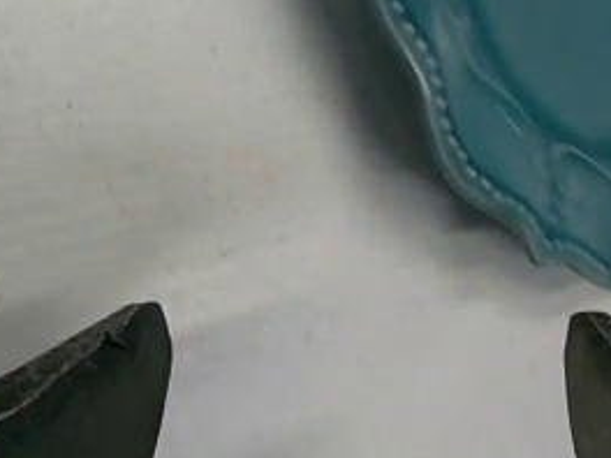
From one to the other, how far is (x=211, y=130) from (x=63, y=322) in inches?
1.86

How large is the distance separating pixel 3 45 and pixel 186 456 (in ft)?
0.294

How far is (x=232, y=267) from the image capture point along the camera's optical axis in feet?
0.635

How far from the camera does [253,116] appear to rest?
7.55 inches

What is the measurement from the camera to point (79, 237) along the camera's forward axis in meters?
0.174

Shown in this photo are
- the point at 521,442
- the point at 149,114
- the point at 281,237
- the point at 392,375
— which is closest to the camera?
the point at 149,114

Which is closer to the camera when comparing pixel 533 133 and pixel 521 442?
pixel 533 133

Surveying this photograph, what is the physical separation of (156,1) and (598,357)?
0.350ft

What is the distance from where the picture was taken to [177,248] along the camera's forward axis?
0.186 m

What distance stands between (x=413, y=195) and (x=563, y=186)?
0.125 feet

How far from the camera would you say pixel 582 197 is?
0.226m

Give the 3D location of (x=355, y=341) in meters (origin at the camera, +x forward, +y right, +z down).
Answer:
(0.215, 0.012, 0.026)

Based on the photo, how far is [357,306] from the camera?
21.4 cm

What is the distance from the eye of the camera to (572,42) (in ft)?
0.760

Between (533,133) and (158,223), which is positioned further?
(533,133)

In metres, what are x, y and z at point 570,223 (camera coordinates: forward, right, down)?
(0.220, 0.066, -0.001)

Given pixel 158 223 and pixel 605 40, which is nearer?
pixel 158 223

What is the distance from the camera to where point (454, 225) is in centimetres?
22.8

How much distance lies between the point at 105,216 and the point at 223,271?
0.029 meters

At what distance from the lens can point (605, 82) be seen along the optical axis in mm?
242

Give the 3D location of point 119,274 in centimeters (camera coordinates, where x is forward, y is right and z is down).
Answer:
(18.0, -3.5, 0.9)

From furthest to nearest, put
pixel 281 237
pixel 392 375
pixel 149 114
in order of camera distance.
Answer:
pixel 392 375, pixel 281 237, pixel 149 114

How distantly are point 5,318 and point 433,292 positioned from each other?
0.342ft
